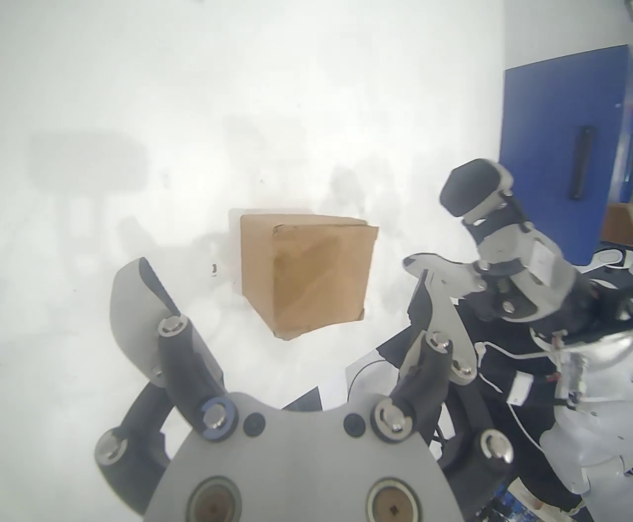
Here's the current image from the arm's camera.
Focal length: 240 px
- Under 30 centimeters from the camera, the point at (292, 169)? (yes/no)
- Yes.
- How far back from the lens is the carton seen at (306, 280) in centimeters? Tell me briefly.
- Maybe 16.4 centimeters.
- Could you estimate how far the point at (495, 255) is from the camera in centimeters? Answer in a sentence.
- Its depth is about 19.1 centimeters.
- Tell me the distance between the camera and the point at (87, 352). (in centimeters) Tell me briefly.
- 17.8 centimeters or so.
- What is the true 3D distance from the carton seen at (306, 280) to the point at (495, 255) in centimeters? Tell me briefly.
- Looks like 16.1 centimeters.
